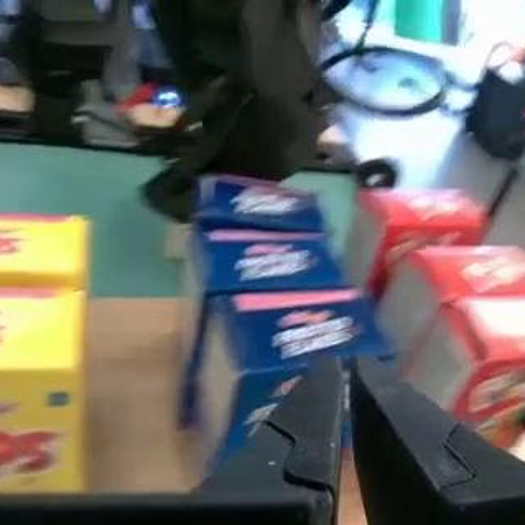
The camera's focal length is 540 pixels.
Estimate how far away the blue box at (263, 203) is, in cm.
29.2
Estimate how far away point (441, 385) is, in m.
0.255
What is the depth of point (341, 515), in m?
0.296
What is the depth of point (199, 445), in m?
0.254
